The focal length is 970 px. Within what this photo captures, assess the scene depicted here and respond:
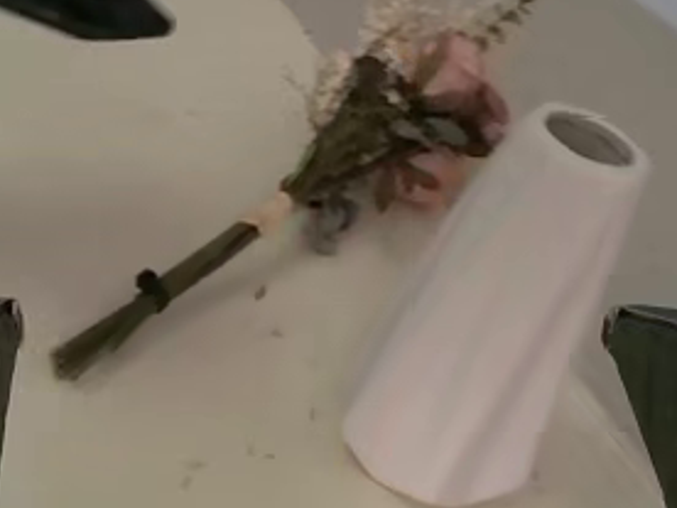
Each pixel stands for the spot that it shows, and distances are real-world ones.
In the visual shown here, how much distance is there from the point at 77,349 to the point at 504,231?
0.157 m

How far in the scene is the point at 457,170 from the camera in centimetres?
47.9

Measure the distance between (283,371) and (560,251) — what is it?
13.3 cm

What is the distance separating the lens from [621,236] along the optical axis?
0.300m

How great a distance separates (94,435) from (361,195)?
207mm

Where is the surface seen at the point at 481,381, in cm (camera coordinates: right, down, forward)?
(4.6, 4.1, 31.9)

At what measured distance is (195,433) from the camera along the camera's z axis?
1.139ft

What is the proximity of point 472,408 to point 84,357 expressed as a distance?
0.451 ft

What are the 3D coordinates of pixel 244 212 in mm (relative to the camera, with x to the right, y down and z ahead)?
(-44, -20, 454)

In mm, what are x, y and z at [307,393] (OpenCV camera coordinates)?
(-12, 54, 379)

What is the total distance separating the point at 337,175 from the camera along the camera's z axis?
0.448m

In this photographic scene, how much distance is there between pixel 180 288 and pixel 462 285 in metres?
0.123

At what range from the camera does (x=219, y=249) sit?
396mm

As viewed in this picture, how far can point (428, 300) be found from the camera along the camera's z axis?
32.1 centimetres

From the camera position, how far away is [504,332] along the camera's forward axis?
1.016 ft

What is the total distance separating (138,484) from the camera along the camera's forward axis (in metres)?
0.322

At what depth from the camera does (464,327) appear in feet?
1.030
